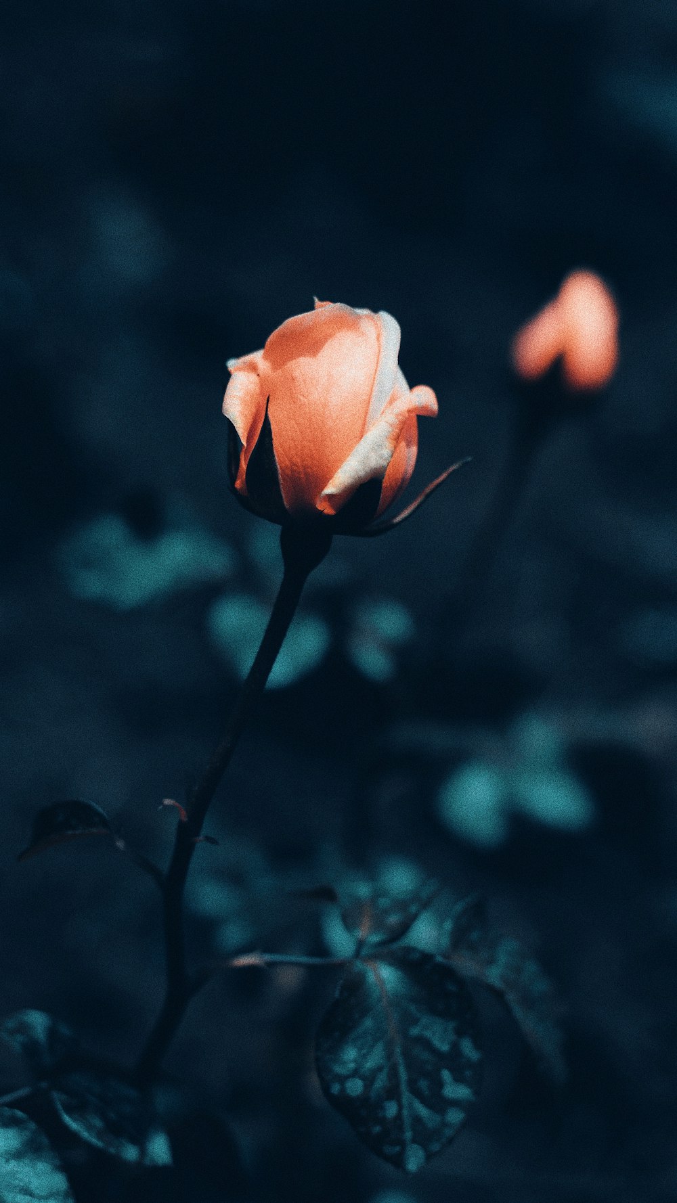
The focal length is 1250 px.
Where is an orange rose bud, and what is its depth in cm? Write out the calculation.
Position in the image: (324, 419)
Edge pixels: (298, 519), (353, 310)
Size in the image = √((353 − 298)² + (519 − 310)²) = 216 px
Real size ≈ 4.2 cm
Depth = focal length × real size / size in the image = 1250 × 4.2 / 216 = 24.3 cm
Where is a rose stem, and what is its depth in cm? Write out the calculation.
Position in the image: (204, 791)
Edge pixels: (136, 1076), (300, 532)
Size in the image = √((300 − 136)² + (1076 − 532)²) = 568 px
Real size ≈ 11.5 cm
Depth = focal length × real size / size in the image = 1250 × 11.5 / 568 = 25.3 cm
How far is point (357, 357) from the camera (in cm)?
24.2
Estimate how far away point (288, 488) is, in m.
0.245
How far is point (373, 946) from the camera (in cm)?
29.1
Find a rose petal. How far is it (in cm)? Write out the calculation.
Position in the image: (319, 395)
Edge pixels: (295, 510), (336, 306)
Size in the image = √((336 − 295)² + (510 − 306)²) = 208 px
Real size ≈ 4.0 cm
Depth = focal length × real size / size in the image = 1250 × 4.0 / 208 = 24.0 cm
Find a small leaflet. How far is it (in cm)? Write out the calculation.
Position in the image: (400, 1054)
Edge pixels: (395, 948), (407, 1172)
Size in the image = √((407 − 395)² + (1172 − 948)²) = 224 px
Real size ≈ 4.7 cm
Depth = focal length × real size / size in the image = 1250 × 4.7 / 224 = 26.2 cm
